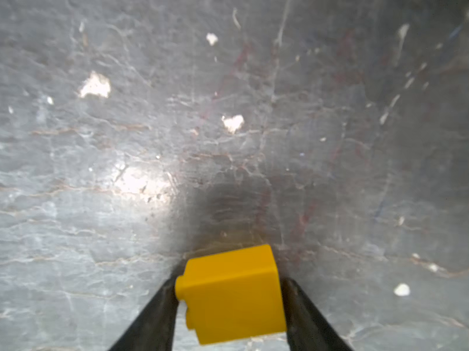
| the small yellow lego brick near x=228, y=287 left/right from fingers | left by 0.2 centimeters |
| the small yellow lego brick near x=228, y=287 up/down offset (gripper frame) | up by 1.4 centimeters |
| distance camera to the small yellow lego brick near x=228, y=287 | 8.0 centimeters |
